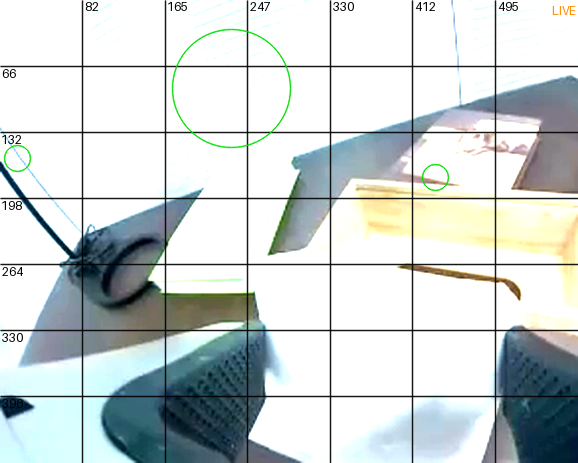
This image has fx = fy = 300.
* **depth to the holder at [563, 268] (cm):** 19.7
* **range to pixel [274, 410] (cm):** 11.3
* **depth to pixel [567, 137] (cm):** 29.1
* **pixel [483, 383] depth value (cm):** 7.2
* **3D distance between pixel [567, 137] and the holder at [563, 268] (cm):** 24.8
